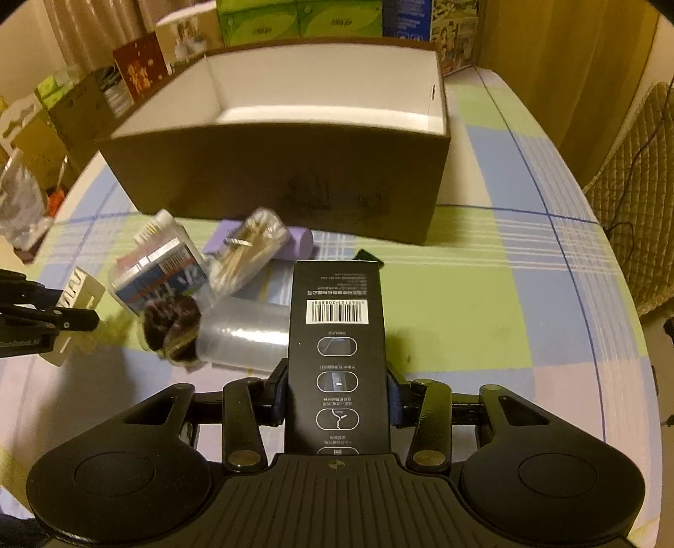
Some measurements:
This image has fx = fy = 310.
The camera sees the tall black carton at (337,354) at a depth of 12.1 cm.
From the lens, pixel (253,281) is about 27.2 cm away.
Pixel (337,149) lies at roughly 20.8 cm from the camera.
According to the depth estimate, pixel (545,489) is 4.0 cm from the camera.
